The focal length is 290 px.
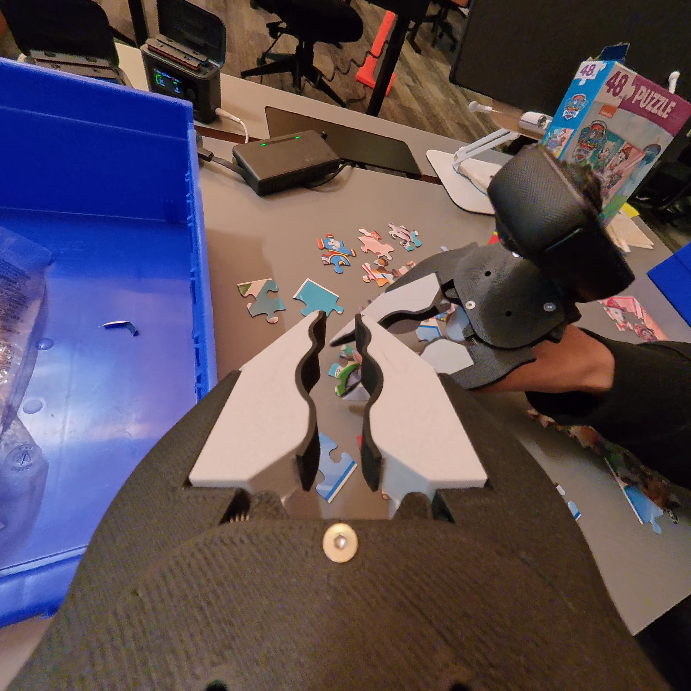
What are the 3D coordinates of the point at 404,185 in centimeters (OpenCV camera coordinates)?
(9.2, -25.5, 46.2)

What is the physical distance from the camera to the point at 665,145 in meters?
0.387

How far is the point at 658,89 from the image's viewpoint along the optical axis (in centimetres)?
33.2

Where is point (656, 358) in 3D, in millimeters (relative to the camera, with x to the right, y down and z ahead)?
(235, 10, 221)

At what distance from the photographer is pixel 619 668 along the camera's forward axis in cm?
4.1

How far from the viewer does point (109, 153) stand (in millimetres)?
226

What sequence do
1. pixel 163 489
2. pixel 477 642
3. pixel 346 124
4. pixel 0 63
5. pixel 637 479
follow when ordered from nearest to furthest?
pixel 477 642 → pixel 163 489 → pixel 0 63 → pixel 637 479 → pixel 346 124

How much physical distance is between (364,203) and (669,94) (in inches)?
14.61

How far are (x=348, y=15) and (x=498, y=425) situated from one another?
224.3 centimetres

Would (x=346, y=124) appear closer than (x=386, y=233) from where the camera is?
No

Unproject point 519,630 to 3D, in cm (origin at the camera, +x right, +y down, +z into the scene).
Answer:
(2.5, 4.0, 4.1)

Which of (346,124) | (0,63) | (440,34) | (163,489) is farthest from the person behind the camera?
(440,34)

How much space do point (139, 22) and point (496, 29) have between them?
182.0 cm

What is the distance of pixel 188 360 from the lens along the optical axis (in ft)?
0.744

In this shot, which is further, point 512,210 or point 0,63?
point 0,63

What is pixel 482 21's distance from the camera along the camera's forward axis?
11.63 inches

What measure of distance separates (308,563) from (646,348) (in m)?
0.311

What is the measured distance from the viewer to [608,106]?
32.5cm

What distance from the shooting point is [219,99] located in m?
0.379

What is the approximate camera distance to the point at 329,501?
21.2 cm

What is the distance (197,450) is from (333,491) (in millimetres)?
170

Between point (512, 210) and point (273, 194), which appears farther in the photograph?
point (273, 194)

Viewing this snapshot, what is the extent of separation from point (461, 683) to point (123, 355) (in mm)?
253
